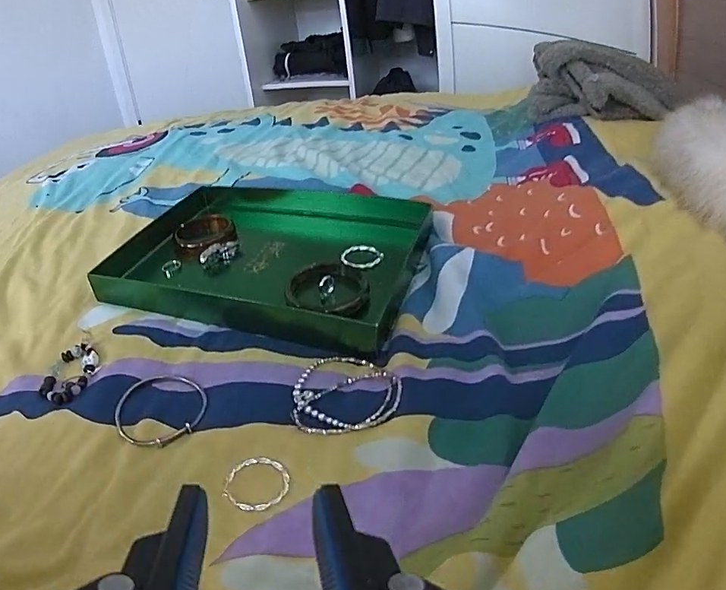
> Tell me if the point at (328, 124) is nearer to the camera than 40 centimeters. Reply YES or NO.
NO.
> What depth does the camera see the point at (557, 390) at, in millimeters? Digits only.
274
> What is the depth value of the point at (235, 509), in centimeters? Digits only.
24.3
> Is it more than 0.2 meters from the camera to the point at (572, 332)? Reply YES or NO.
YES.
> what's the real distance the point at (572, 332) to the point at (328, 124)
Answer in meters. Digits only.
0.736
